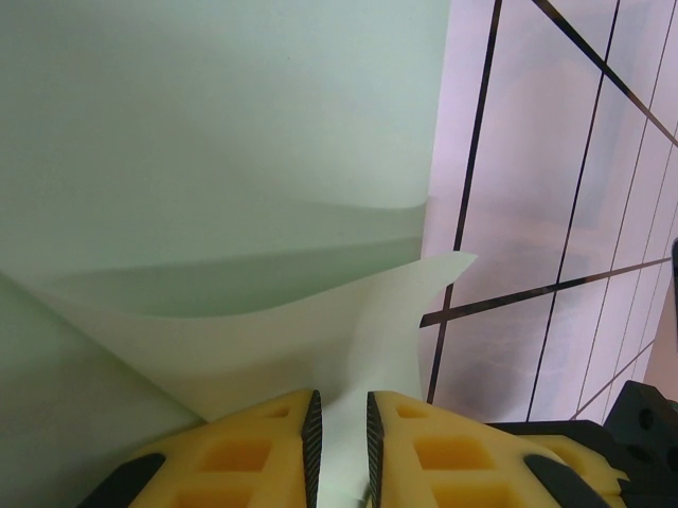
**Question:** Give the depth of the spot at pixel (262, 457) relative to the camera.
**Answer:** The spot at pixel (262, 457) is at a depth of 0.069 metres.

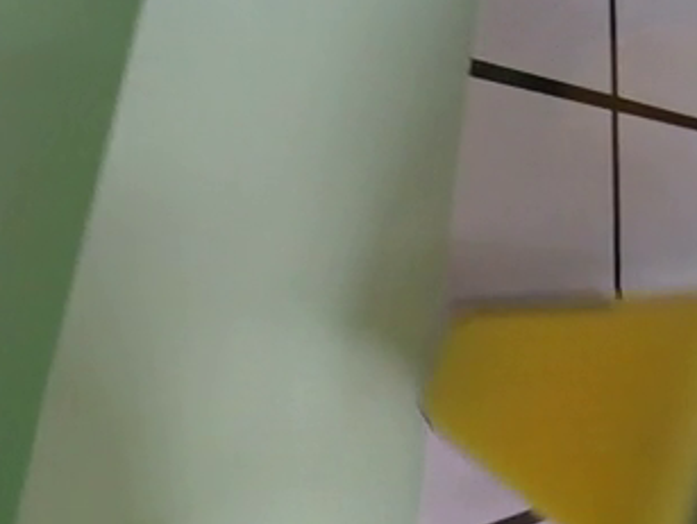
**Question:** Give the depth of the spot at pixel (518, 141) relative to the camera.
**Answer:** The spot at pixel (518, 141) is at a depth of 0.207 metres.

